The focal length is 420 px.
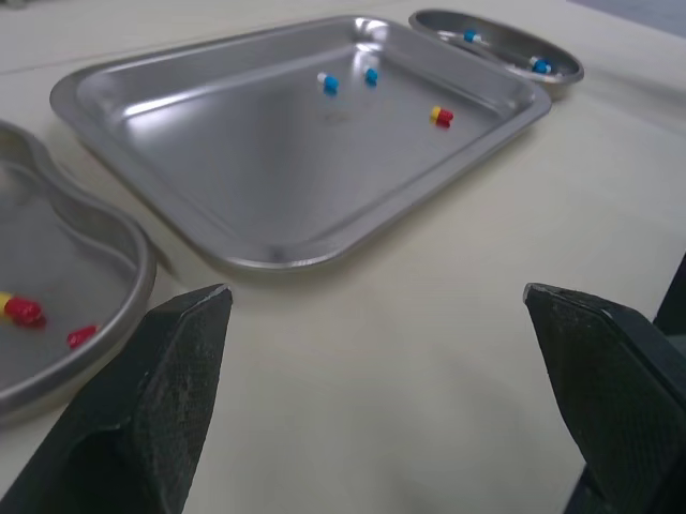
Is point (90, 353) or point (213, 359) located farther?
point (90, 353)

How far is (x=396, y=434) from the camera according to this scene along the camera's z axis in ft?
0.50

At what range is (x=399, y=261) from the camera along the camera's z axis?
21.1 cm

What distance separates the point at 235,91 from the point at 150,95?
5.9 centimetres

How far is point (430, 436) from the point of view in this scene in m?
0.15

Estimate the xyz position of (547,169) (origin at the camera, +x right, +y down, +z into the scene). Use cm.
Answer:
(14.1, -6.1, 29.3)

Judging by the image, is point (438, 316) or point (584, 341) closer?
point (584, 341)

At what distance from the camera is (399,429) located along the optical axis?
0.15 meters

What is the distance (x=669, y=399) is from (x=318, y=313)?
136 millimetres

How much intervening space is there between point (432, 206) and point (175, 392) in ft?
0.66

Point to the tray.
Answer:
(248, 138)

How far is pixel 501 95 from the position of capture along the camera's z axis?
340mm

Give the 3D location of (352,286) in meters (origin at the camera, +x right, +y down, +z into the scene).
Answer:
(0.003, 0.014, 0.196)

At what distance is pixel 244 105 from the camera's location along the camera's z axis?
0.29 meters

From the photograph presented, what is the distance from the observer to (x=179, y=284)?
0.18 meters

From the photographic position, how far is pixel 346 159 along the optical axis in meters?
0.27

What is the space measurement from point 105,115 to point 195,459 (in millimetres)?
242

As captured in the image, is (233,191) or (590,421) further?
(233,191)
